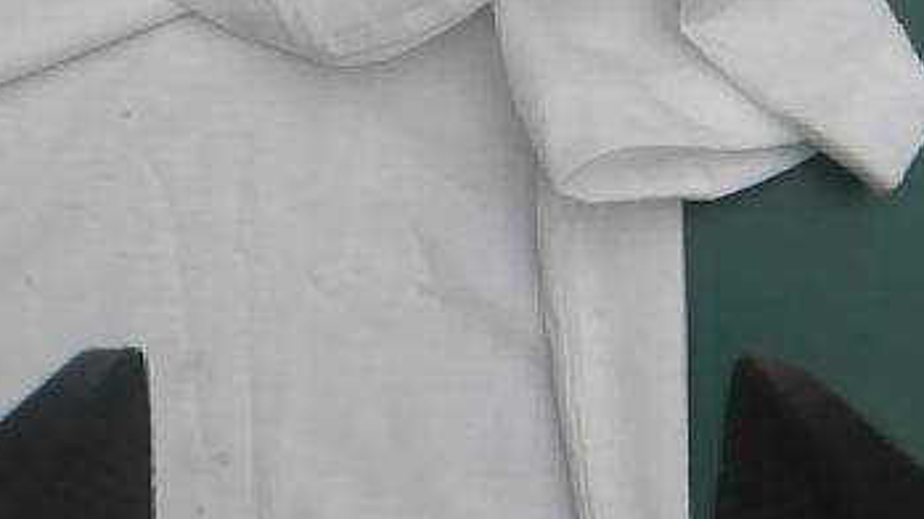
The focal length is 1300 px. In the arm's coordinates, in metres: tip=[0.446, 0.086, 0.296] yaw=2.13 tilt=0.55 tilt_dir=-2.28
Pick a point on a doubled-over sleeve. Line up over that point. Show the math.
Doubled-over sleeve: pixel (742, 59)
Going straight down, the gripper lands at: (570, 367)
Error right in the image ~ 0.042 m
Error up in the image ~ 0.075 m
Image right, in the arm's axes = (cos(yaw), sin(yaw)) = (cos(2.13), sin(2.13)) = (-0.531, 0.848)
Image up, in the arm's axes = (-sin(yaw), cos(yaw)) = (-0.848, -0.531)
Move = error right * image right + error up * image up = 0.042 * (-0.531, 0.848) + 0.075 * (-0.848, -0.531) = (-0.086, -0.004) m
Goal = tip + move = (0.446, 0.086) + (-0.086, -0.004) = (0.360, 0.082) m
Distance to move = sqrt((-0.086)**2 + (-0.004)**2) = 0.086 m
Already lined up (within 0.02 m)? 0.086 >= 0.02, so no
